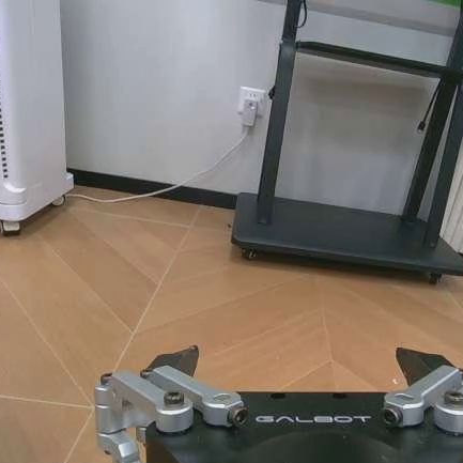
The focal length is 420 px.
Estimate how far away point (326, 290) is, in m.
1.12
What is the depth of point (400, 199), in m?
1.56
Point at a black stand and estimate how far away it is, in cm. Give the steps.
Location: (277, 225)
Edge pixels: (268, 131), (460, 140)
Span in pixels = sqrt((460 - 268)**2 + (140 - 131)**2) = 192 px
Real span ~ 56.2 cm
Distance from the camera = focal length * real span / span in pixels = 420 * 56.2 / 192 = 122.9 cm
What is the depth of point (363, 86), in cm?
139.9
